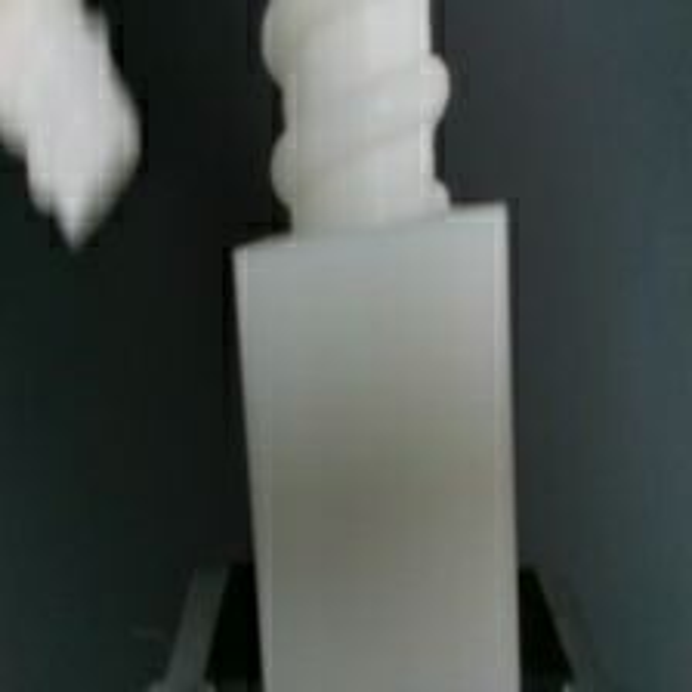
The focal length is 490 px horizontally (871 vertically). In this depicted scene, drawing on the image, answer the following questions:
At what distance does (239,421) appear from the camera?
14.3 centimetres

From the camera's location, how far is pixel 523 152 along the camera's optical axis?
0.138 m

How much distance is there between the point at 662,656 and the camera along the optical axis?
16.0 centimetres

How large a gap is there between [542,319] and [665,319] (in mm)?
37

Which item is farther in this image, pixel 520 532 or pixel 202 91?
pixel 520 532

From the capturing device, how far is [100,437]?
142 millimetres

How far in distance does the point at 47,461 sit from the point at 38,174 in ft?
0.161

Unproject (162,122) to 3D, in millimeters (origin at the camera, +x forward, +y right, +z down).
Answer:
(132, -51, -33)

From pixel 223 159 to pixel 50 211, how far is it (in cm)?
4.7

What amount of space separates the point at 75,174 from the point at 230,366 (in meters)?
0.047

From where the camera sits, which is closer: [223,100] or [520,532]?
[223,100]

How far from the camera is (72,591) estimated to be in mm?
147

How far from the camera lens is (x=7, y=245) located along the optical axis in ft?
0.435

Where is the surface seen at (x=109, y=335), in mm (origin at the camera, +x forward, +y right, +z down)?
(138, -68, -1)

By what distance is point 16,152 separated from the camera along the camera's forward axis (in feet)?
0.426

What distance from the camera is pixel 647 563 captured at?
0.155 meters

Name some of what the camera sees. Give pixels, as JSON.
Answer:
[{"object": "ribbed round peg", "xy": [359, 125]}]
